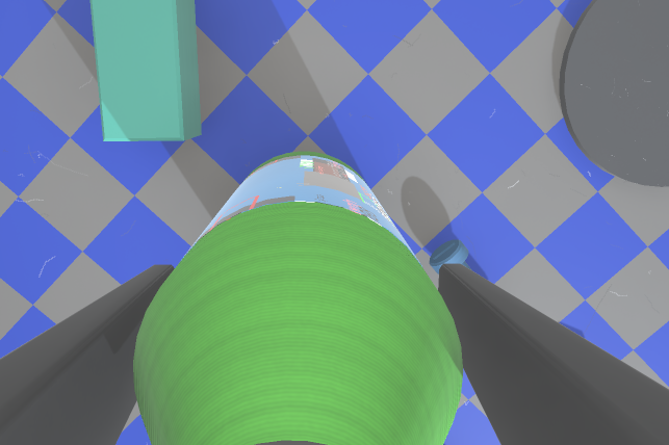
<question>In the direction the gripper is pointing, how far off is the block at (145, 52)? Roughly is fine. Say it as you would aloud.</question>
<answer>Twenty-nine millimetres.</answer>
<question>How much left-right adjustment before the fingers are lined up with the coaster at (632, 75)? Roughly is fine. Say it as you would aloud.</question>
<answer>Right: one hundred twenty millimetres.</answer>
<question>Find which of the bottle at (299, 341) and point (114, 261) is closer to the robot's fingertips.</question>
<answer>The bottle at (299, 341).</answer>
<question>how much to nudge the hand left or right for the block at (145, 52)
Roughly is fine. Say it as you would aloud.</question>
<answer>Left: fifty-one millimetres.</answer>
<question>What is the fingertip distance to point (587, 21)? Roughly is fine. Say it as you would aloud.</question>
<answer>One hundred forty-one millimetres.</answer>
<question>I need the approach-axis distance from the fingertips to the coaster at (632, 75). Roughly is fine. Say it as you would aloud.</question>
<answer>Fifty-four millimetres.</answer>
